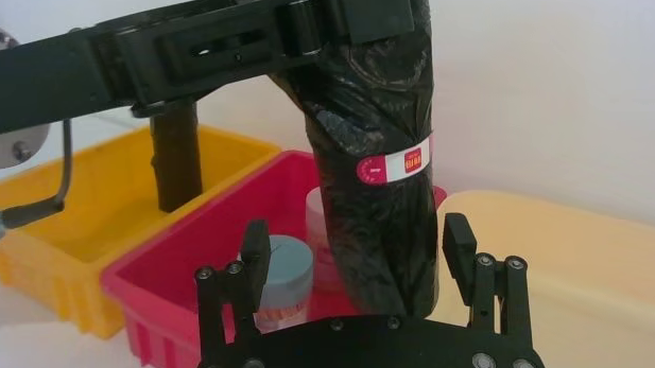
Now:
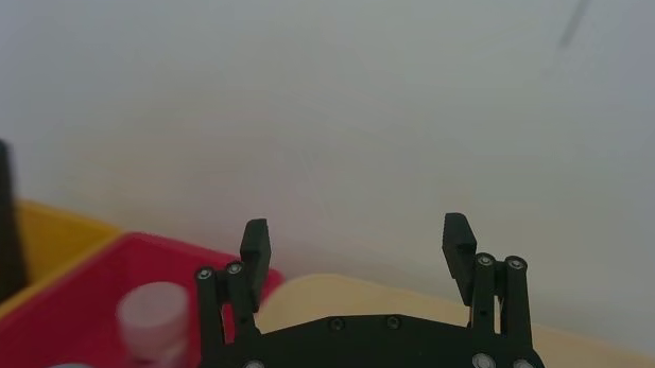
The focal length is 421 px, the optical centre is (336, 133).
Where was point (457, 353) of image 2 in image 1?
on the gripper
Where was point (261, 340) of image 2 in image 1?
on the gripper
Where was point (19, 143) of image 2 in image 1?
hidden
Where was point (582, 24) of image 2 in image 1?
out of view
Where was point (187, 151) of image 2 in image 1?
hidden
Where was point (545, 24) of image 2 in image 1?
out of view
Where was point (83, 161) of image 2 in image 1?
[235, 92]
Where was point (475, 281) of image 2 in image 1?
on the gripper
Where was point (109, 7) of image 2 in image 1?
out of view
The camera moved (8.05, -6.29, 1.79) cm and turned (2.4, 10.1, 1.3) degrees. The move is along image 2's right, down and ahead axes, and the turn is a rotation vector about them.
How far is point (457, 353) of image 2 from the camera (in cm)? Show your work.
Match in image 1: it moves with the camera, so can't triangulate
Depth ~ 10.1 cm
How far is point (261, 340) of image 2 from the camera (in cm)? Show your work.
Match in image 1: it moves with the camera, so can't triangulate
Depth ~ 10.7 cm
